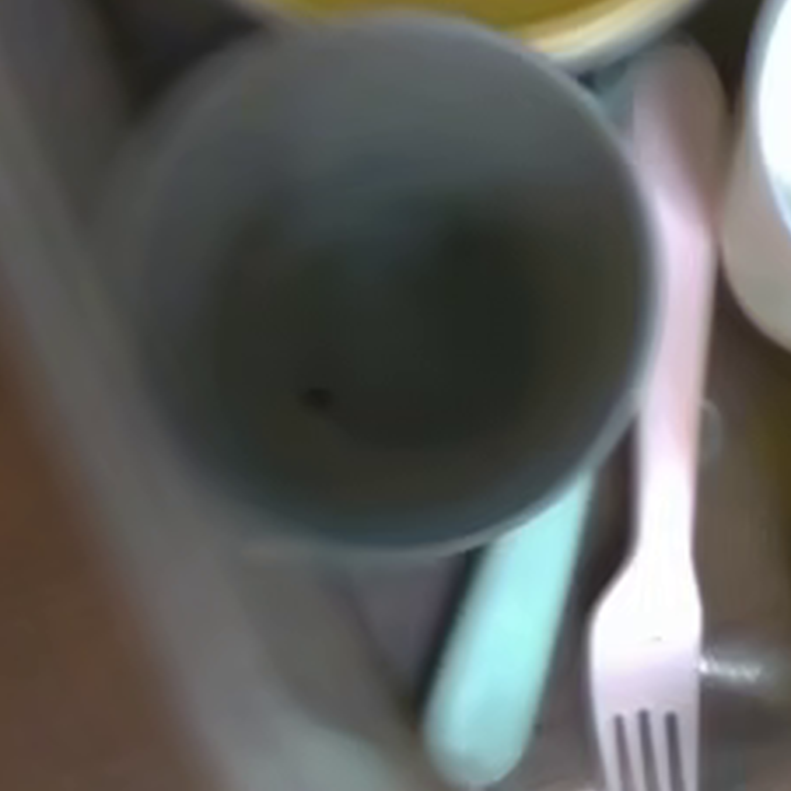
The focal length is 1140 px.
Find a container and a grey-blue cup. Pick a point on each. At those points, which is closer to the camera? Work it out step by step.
Container: pixel (33, 8), depth: about 24.9 cm
Grey-blue cup: pixel (383, 208), depth: about 19.1 cm
Comparison: 19.1 < 24.9
Closer: grey-blue cup
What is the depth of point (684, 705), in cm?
24.5
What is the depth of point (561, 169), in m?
0.166
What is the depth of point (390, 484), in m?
0.173
